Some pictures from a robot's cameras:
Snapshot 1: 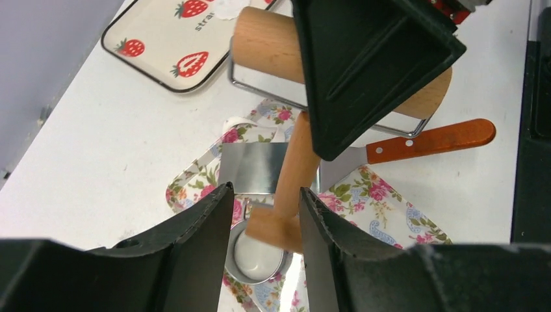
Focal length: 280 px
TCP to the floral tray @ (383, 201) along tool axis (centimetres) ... 9.1
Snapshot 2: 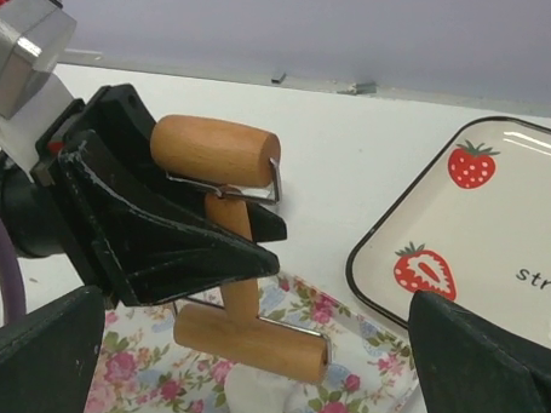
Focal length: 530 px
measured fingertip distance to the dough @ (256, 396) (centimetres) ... 28.7
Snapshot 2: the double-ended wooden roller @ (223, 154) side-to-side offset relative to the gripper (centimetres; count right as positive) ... -1.7
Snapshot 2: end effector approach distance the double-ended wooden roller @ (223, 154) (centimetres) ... 10.5
